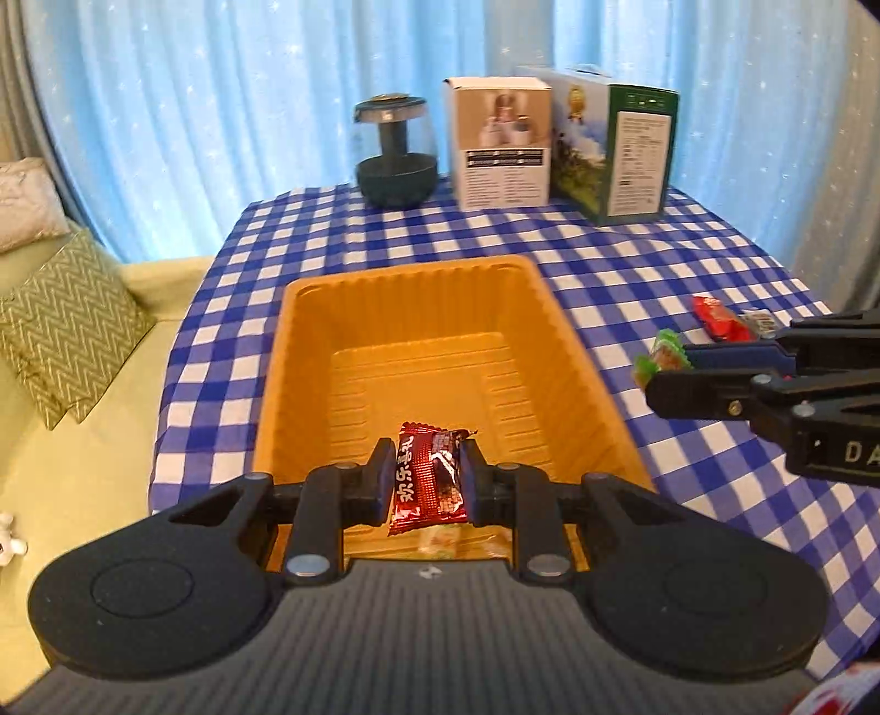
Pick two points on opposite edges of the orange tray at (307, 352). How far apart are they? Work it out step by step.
Actual size: about 21.9 cm
Opposite edges: (269, 367), (597, 372)
Apparent size = sqrt((597 - 269)^2 + (372 - 367)^2) = 328 px
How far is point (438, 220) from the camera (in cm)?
54.7
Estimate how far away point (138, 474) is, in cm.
64.9
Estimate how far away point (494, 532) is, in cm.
23.5
